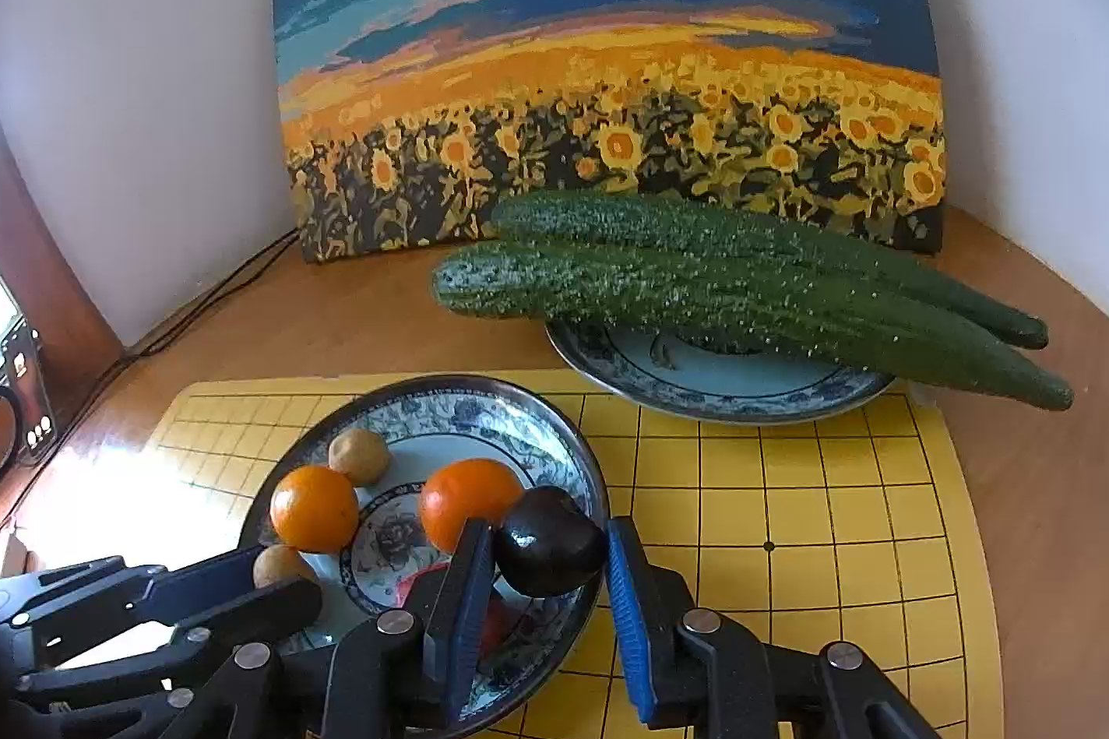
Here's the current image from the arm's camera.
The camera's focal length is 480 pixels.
Input: Is the sign of range_to(the sunflower painting) minus range_to(the dark plum) positive or negative?
Output: positive
Input: If you scatter-plot the objects' pixel coordinates on matplotlib's default y-up axes without inverting them, which of the dark plum or the sunflower painting is plotted lower?
Output: the sunflower painting
Input: If a ripple spread out evenly in all directions from the camera, which object would it pass first, the sunflower painting or the dark plum?
Output: the dark plum
